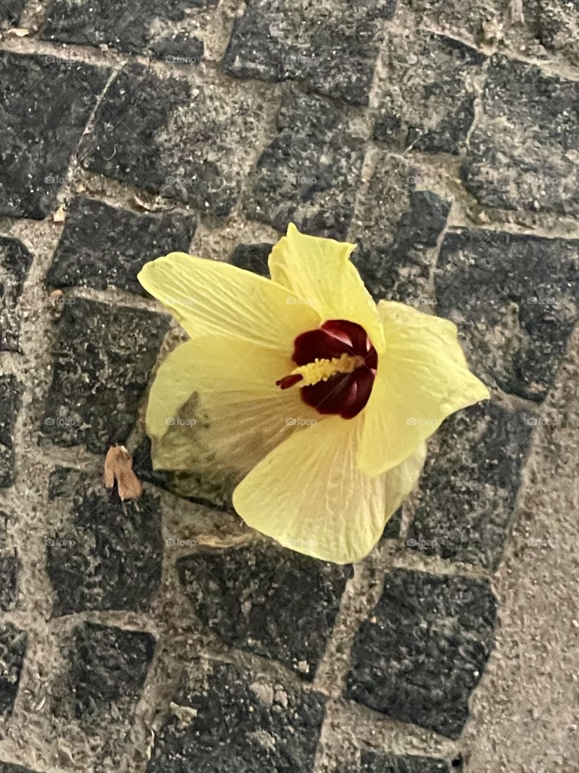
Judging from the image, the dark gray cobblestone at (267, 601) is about 2.4 inches long.
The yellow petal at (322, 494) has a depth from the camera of 16.4 inches.
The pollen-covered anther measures 0.3 inches across.
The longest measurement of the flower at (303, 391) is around 4.5 inches.
